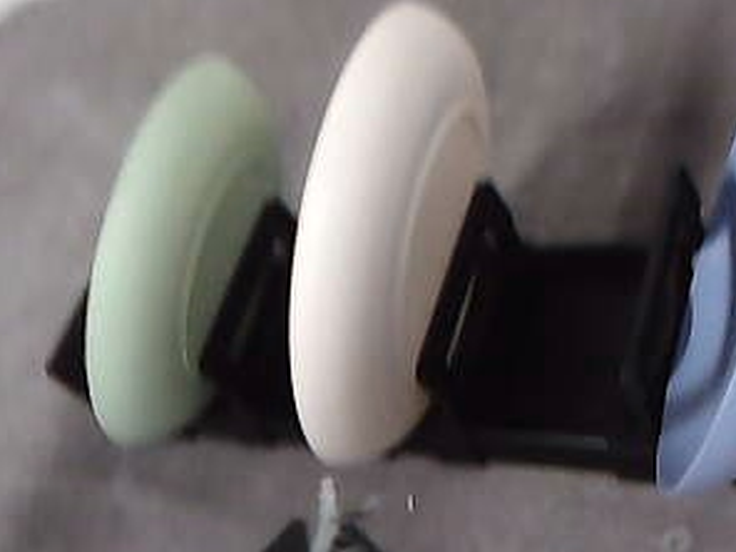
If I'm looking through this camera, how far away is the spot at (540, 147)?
roughly 622mm
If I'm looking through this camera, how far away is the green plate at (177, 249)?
roughly 492mm
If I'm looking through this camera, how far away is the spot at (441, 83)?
roughly 438mm
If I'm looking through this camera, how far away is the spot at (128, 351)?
roughly 478mm
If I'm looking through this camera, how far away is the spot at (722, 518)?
roughly 450mm
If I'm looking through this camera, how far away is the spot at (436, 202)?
roughly 450mm
